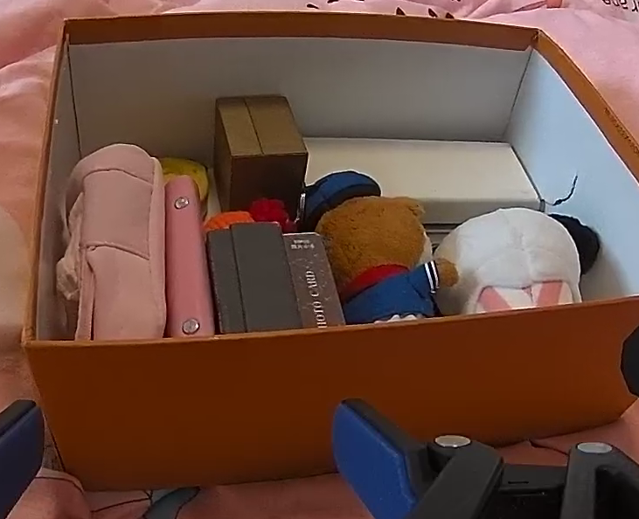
Say the depth of the spot at (315,468). [cm] Roughly is fine.
Answer: It's 28 cm away.
Say the depth of the brown box at (261,150). [cm] Roughly is fine.
Answer: It's 35 cm away.
Say the depth of the white box at (419,181). [cm] Roughly is fine.
Answer: It's 40 cm away.
Say the depth of the white plush at (510,264). [cm] Roughly is fine.
Answer: It's 31 cm away.
Say the depth of the brown bear toy at (379,255). [cm] Roughly is fine.
Answer: It's 32 cm away.
Say the depth of the pink pouch at (113,242). [cm] Roughly is fine.
Answer: It's 25 cm away.
